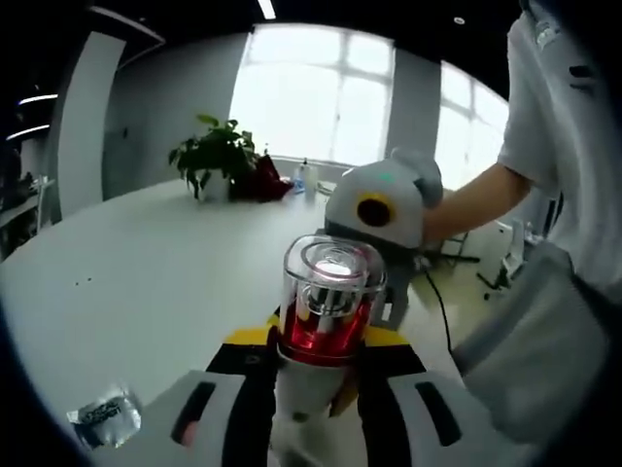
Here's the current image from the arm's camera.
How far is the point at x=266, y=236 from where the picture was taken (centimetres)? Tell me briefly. The point at x=266, y=236 lies at roughly 50.3 centimetres from the camera.
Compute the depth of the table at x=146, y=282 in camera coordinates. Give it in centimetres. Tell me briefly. Looking through the camera, the table at x=146, y=282 is about 25.0 centimetres away.
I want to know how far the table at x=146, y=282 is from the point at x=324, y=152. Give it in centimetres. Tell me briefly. As the crow flies, the table at x=146, y=282 to the point at x=324, y=152 is 218.1 centimetres.
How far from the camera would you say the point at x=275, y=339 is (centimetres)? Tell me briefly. Measured from the camera, the point at x=275, y=339 is 9.5 centimetres away.
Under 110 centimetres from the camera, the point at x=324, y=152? No.
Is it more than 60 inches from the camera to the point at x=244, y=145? No.
